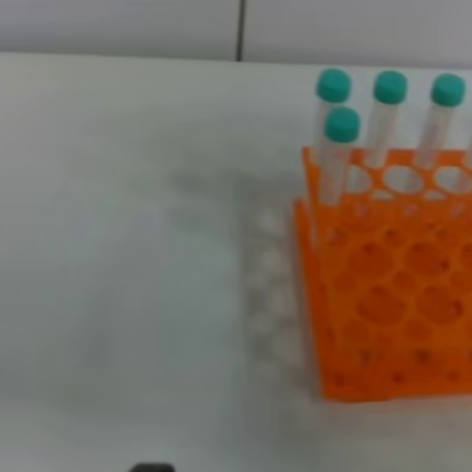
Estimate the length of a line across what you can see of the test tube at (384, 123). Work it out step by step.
Physical span ≈ 6.3 cm
Edges: (378, 166), (393, 71)
Span in pixels = √((393 − 378)² + (166 − 71)²) = 96 px
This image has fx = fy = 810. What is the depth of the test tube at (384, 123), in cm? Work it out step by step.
Distance = focal length × physical span ÷ span in pixels = 810 × 6.3 ÷ 96 = 53.2 cm
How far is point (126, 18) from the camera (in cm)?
66.2
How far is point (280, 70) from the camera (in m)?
0.686
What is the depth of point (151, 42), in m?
0.680
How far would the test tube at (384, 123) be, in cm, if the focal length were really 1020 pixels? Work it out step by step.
Distance = focal length × physical span ÷ span in pixels = 1020 × 6.3 ÷ 96 = 66.9 cm
